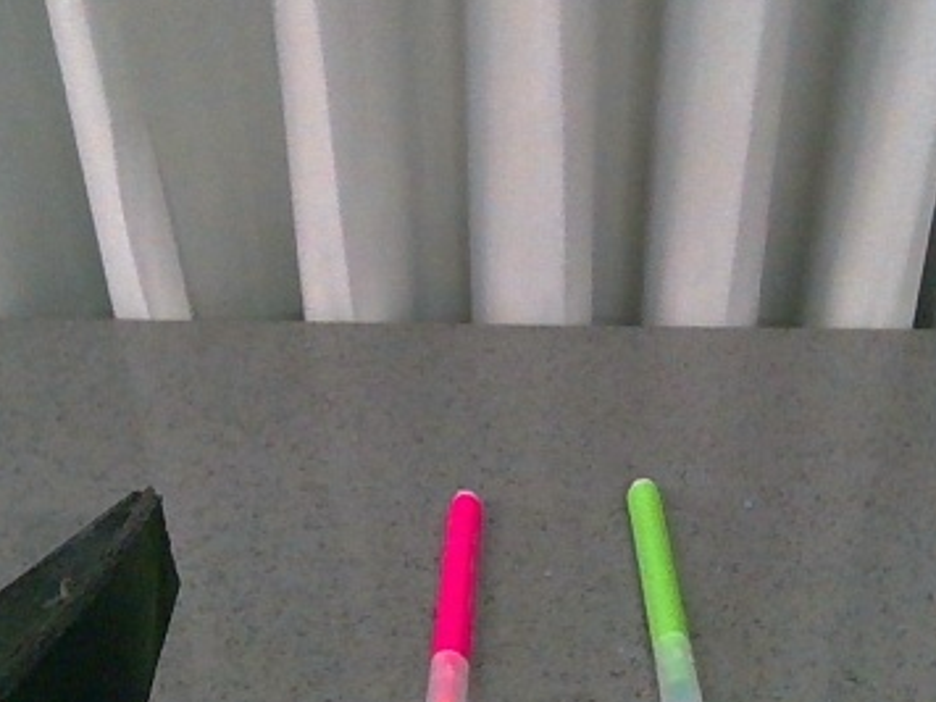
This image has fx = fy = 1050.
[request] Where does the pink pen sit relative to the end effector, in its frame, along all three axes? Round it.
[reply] Left by 3 cm, down by 26 cm and forward by 26 cm.
